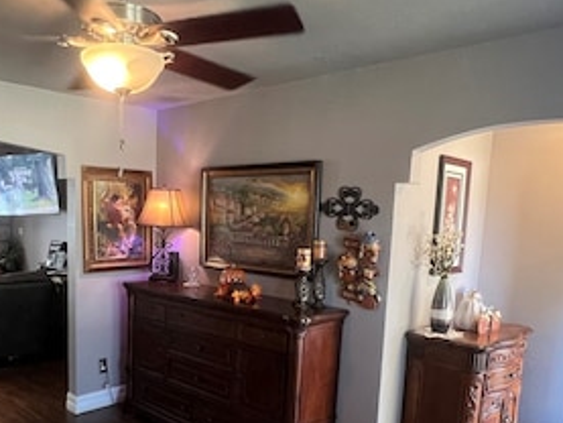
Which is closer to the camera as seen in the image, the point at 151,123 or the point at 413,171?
the point at 413,171

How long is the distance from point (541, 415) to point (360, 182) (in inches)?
85.9

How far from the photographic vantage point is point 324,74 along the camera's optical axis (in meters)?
3.44

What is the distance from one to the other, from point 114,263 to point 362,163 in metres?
2.09

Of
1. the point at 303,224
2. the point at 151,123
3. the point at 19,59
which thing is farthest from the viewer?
the point at 151,123

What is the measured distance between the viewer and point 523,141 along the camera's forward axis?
4002 millimetres

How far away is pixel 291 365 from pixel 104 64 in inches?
76.0

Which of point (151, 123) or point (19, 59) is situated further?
point (151, 123)

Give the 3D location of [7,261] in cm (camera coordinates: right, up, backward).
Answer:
(-449, -82, -800)

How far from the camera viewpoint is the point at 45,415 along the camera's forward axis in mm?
3711

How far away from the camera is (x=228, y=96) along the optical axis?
12.9ft

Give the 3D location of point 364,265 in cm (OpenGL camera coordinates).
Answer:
(46, -34, -319)

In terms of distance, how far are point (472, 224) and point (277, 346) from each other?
5.87 ft

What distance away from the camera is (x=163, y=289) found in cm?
366

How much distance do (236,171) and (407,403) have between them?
1.91 metres

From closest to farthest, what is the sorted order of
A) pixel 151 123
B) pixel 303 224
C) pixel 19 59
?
pixel 19 59 → pixel 303 224 → pixel 151 123

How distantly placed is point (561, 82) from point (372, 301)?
1377mm

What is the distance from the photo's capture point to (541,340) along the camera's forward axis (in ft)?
12.9

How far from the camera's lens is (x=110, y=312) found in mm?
4093

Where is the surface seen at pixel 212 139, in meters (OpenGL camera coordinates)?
(-0.55, 0.50, -4.02)

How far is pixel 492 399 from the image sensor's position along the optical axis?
328cm

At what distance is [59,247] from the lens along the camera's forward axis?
23.3 feet
